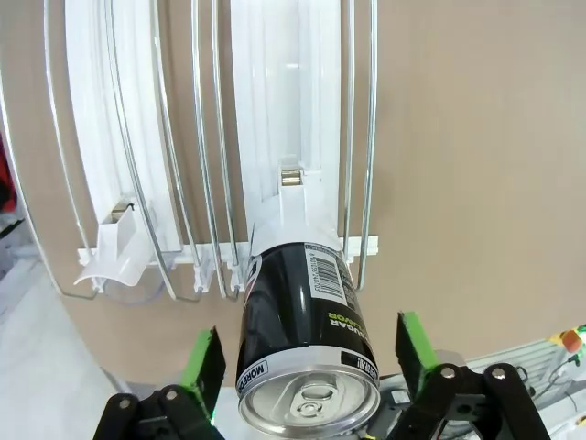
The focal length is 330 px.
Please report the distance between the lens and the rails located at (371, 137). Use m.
About 0.213 metres.
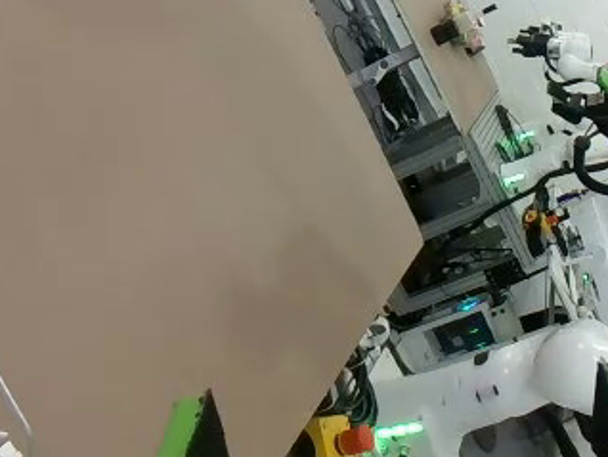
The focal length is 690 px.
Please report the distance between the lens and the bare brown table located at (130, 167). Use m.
About 0.632 metres.
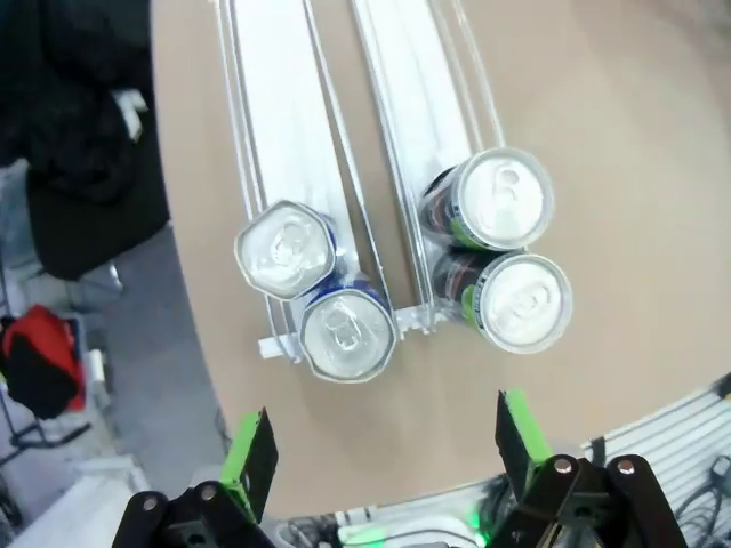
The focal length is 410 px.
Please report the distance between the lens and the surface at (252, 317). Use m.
About 0.353 metres.
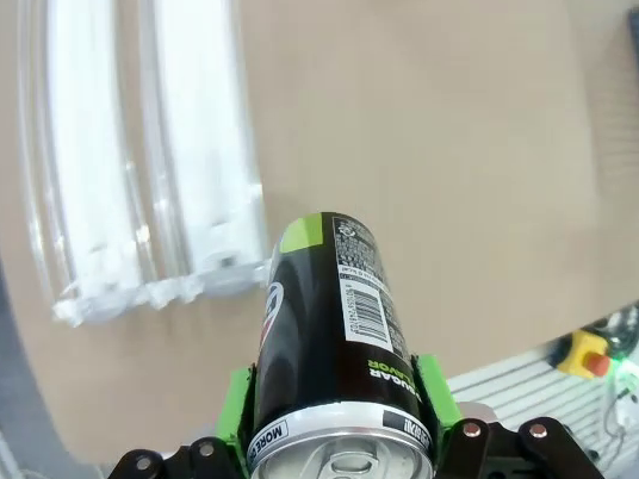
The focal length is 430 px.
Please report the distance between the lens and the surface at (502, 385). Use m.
About 0.654 metres.
